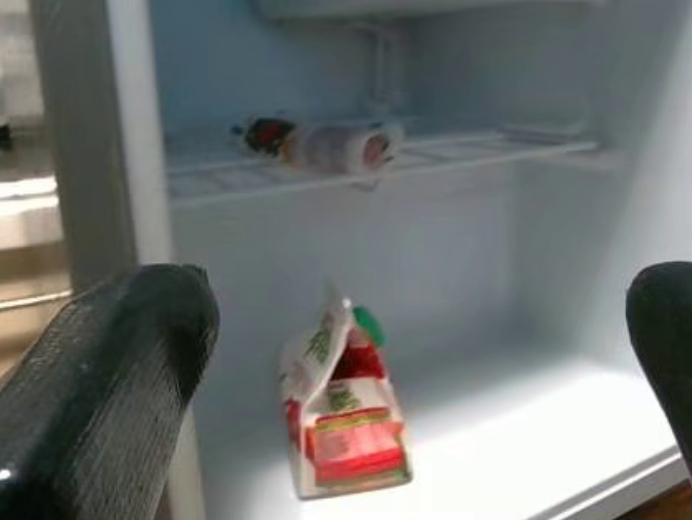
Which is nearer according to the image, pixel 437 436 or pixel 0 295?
pixel 437 436

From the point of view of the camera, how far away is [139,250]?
245 millimetres

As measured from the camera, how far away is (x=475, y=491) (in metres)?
0.411

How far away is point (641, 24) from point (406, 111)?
265 millimetres

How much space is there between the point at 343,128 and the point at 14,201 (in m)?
0.384

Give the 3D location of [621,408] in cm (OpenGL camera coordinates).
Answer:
(20.1, -10.8, -48.4)

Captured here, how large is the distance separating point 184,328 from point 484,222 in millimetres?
491

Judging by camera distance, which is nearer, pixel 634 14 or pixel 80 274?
pixel 80 274

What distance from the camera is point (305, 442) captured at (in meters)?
0.396

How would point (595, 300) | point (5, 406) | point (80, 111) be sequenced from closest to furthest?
point (5, 406)
point (80, 111)
point (595, 300)

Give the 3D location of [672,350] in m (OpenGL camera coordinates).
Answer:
(0.044, -0.012, -0.089)

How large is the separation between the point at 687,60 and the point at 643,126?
53mm

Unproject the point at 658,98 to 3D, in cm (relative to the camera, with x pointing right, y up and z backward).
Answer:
(21.0, 10.8, -43.5)

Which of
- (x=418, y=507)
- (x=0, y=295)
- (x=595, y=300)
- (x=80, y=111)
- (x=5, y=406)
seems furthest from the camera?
(x=0, y=295)

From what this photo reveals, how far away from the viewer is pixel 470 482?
417 mm

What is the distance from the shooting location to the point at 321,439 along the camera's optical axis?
39.7cm

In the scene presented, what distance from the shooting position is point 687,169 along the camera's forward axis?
42.7cm

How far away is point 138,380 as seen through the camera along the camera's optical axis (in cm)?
7.4

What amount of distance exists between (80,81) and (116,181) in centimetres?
3.5

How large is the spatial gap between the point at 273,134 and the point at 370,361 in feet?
0.524

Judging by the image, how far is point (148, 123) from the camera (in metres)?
0.234

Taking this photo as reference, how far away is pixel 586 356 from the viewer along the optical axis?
0.538 m
